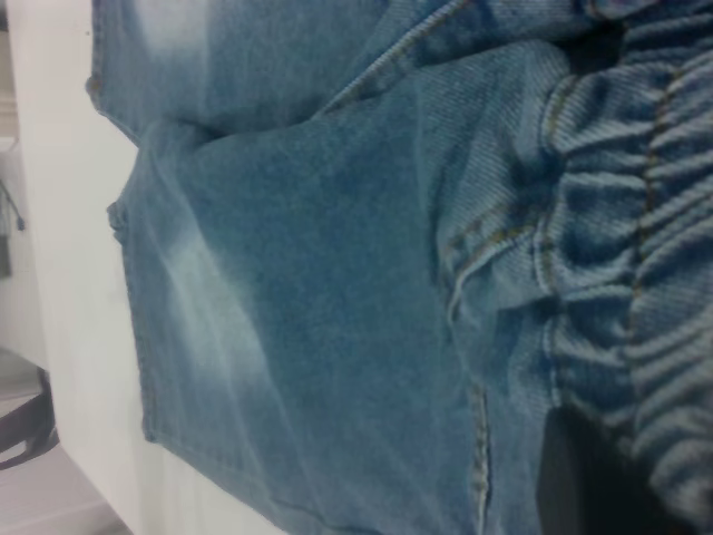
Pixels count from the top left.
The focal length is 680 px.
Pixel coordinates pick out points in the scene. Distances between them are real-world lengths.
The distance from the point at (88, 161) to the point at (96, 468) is 0.363 m.
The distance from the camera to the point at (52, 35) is 0.707 m.
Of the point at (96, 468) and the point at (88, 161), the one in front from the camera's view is the point at (88, 161).
